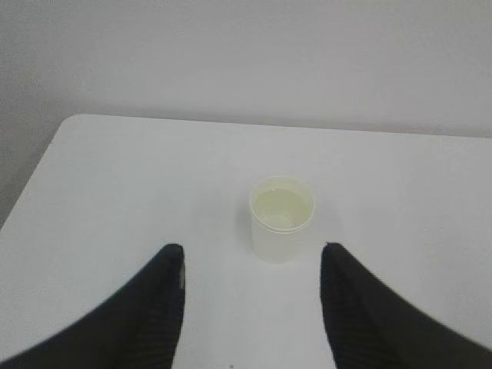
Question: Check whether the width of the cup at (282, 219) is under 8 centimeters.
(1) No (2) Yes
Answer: 2

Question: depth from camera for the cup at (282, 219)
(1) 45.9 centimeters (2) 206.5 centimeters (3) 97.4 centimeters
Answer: 1

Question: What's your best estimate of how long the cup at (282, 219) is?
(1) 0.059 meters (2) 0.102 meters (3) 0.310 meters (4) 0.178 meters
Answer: 2

